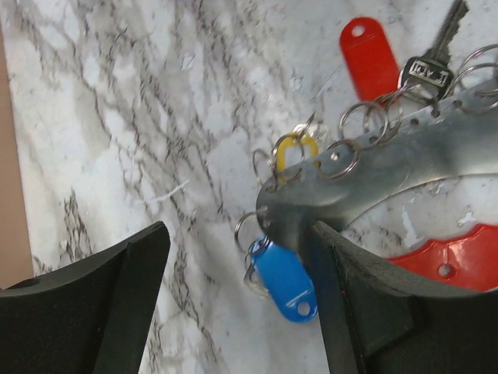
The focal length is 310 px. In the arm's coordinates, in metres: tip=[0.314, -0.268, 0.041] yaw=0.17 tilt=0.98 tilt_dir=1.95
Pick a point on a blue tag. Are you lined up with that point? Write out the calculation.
Blue tag: pixel (278, 268)
Going straight down, the gripper lands at: (251, 226)
Gap right in the picture: about 0.017 m
Gap up in the picture: about -0.021 m
Picture right, in the arm's axes = (cos(yaw), sin(yaw)) = (cos(0.17), sin(0.17)) = (0.986, 0.169)
Picture up, in the arm's axes = (-sin(yaw), cos(yaw)) = (-0.169, 0.986)
Move = gap right * picture right + gap up * picture up = 0.017 * (0.986, 0.169) + (-0.021) * (-0.169, 0.986) = (0.020, -0.018) m
New position = tip + move = (0.314, -0.268) + (0.020, -0.018) = (0.334, -0.286) m
Distance to move = sqrt(0.020^2 + (-0.018)^2) = 0.027 m
Lined up (within 0.02 m)? 0.027 >= 0.02, so no
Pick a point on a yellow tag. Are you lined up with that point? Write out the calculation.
Yellow tag: pixel (289, 155)
Going straight down, the gripper lands at: (251, 226)
Gap right in the picture: about 0.023 m
Gap up in the picture: about 0.039 m
Picture right, in the arm's axes = (cos(yaw), sin(yaw)) = (cos(0.17), sin(0.17)) = (0.986, 0.169)
Picture up, in the arm's axes = (-sin(yaw), cos(yaw)) = (-0.169, 0.986)
Move = gap right * picture right + gap up * picture up = 0.023 * (0.986, 0.169) + 0.039 * (-0.169, 0.986) = (0.016, 0.042) m
New position = tip + move = (0.314, -0.268) + (0.016, 0.042) = (0.330, -0.226) m
Distance to move = sqrt(0.016^2 + 0.042^2) = 0.045 m
Lined up (within 0.02 m)? 0.045 >= 0.02, so no
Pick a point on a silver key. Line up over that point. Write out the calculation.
Silver key: pixel (429, 69)
Going straight down, the gripper lands at: (251, 226)
Gap right in the picture: about 0.093 m
Gap up in the picture: about 0.077 m
Picture right, in the arm's axes = (cos(yaw), sin(yaw)) = (cos(0.17), sin(0.17)) = (0.986, 0.169)
Picture up, in the arm's axes = (-sin(yaw), cos(yaw)) = (-0.169, 0.986)
Move = gap right * picture right + gap up * picture up = 0.093 * (0.986, 0.169) + 0.077 * (-0.169, 0.986) = (0.079, 0.092) m
New position = tip + move = (0.314, -0.268) + (0.079, 0.092) = (0.393, -0.176) m
Distance to move = sqrt(0.079^2 + 0.092^2) = 0.121 m
Already lined up (within 0.02 m)? 0.121 >= 0.02, so no
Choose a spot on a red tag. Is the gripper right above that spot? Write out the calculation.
Red tag: pixel (370, 61)
Going straight down, the gripper lands at: (251, 226)
Gap right in the picture: about 0.066 m
Gap up in the picture: about 0.084 m
Picture right, in the arm's axes = (cos(yaw), sin(yaw)) = (cos(0.17), sin(0.17)) = (0.986, 0.169)
Picture up, in the arm's axes = (-sin(yaw), cos(yaw)) = (-0.169, 0.986)
Move = gap right * picture right + gap up * picture up = 0.066 * (0.986, 0.169) + 0.084 * (-0.169, 0.986) = (0.051, 0.094) m
New position = tip + move = (0.314, -0.268) + (0.051, 0.094) = (0.365, -0.174) m
Distance to move = sqrt(0.051^2 + 0.094^2) = 0.107 m
Lined up (within 0.02 m)? 0.107 >= 0.02, so no
